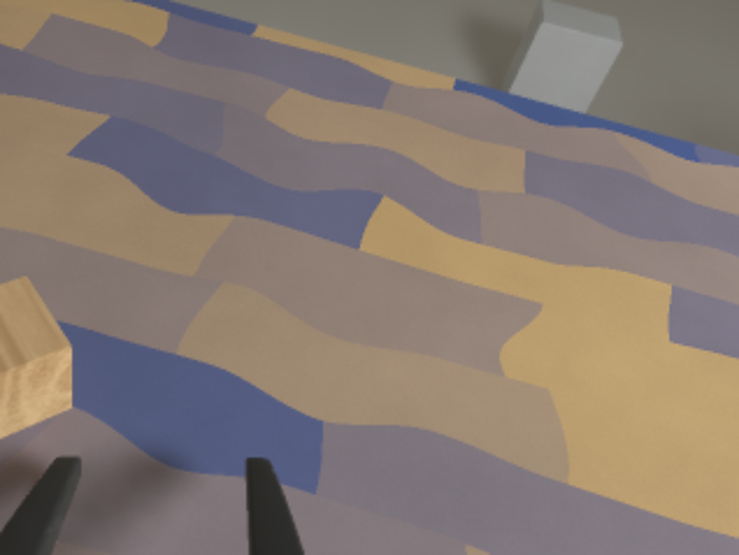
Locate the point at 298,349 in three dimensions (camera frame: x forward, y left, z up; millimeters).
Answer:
(194, 18, -19)

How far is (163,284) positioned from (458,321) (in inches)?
3.24

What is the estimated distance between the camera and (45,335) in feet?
0.481

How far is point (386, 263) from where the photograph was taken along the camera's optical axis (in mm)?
227

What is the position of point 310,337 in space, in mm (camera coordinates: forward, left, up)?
(198, 16, -16)

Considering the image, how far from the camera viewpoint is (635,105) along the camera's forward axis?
2024 mm

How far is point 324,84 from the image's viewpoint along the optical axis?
0.956ft

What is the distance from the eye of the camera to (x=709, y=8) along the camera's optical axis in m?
2.643

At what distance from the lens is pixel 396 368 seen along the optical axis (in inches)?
7.82

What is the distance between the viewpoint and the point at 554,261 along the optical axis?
24.9cm

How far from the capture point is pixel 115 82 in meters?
0.258

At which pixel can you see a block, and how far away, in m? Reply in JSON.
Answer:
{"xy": [1, 358], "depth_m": 0.140}
